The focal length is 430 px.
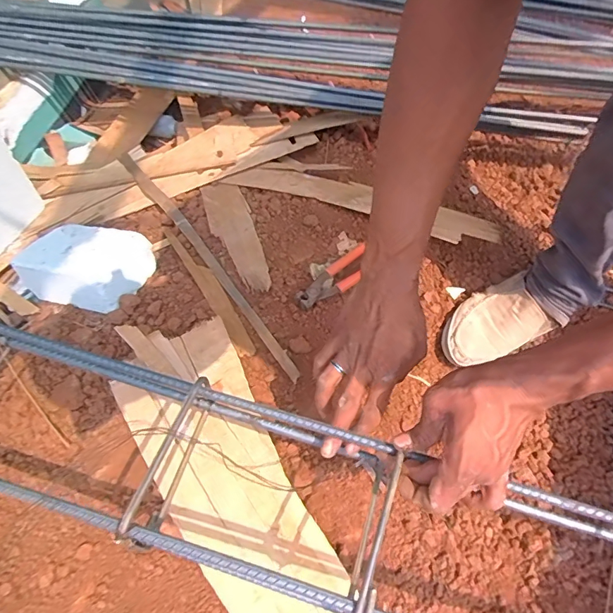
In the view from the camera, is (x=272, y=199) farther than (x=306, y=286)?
Yes

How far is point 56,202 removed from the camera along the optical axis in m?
0.825

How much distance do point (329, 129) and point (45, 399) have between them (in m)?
0.673

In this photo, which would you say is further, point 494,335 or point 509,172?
point 509,172

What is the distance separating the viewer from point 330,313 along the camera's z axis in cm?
65.2

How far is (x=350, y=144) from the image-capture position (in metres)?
0.845

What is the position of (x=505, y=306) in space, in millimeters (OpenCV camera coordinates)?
(315, -1, 686)

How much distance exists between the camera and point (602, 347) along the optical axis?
11.49 inches

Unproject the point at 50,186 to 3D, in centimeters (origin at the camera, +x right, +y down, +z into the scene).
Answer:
(-49.9, -23.4, 84.5)

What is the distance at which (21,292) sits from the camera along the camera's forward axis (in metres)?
0.708

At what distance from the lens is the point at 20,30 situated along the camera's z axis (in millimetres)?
842

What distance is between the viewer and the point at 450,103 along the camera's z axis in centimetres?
33.1

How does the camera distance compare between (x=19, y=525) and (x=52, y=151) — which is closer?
(x=19, y=525)

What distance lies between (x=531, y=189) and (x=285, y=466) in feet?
2.314

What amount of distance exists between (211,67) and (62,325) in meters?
0.540

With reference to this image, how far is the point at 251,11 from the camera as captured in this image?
1.132 meters

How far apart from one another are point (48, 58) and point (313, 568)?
0.976 m

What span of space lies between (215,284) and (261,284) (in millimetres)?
69

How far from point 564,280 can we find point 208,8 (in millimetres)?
1106

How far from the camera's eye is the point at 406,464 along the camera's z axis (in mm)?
376

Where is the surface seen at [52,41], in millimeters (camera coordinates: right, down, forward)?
(-491, -512, 839)

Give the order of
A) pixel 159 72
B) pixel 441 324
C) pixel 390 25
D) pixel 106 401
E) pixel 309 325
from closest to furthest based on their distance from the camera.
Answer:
pixel 106 401
pixel 309 325
pixel 441 324
pixel 159 72
pixel 390 25

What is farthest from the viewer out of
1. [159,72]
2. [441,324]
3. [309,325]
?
[159,72]
